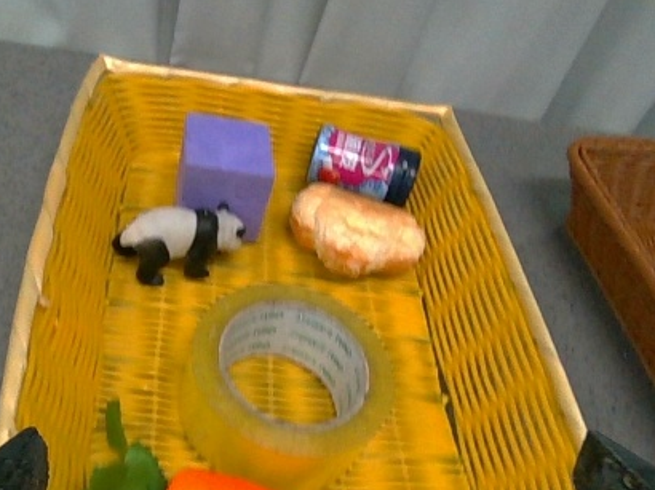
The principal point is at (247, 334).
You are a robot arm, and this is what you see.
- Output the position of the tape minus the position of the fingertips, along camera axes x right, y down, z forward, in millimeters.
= [21, -25, 270]
